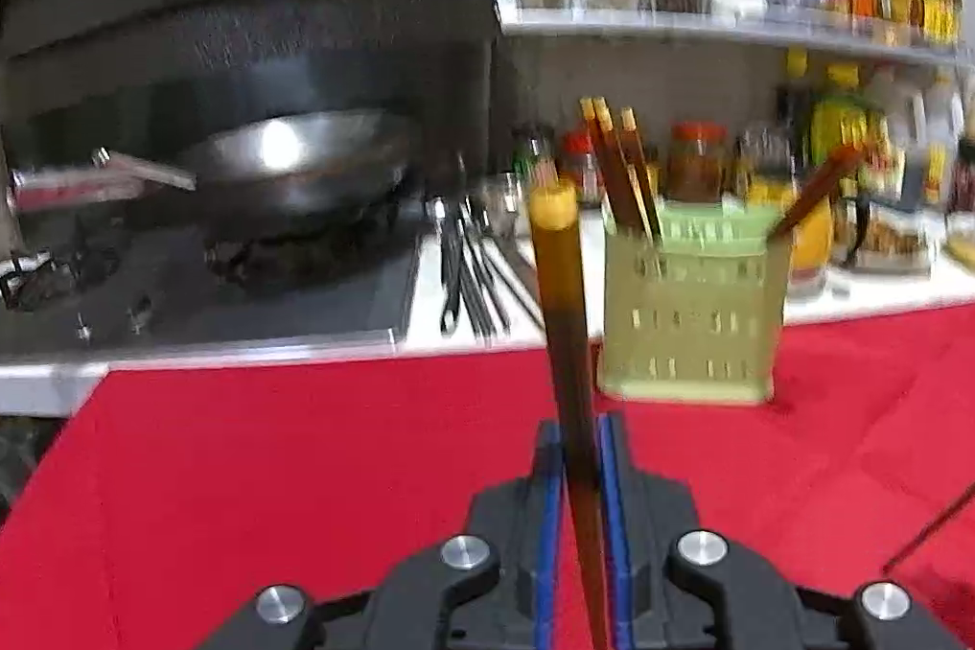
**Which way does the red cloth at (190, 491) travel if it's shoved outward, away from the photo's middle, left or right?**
left

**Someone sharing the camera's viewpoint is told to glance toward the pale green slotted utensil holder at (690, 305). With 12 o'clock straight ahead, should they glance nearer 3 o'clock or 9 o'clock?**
3 o'clock

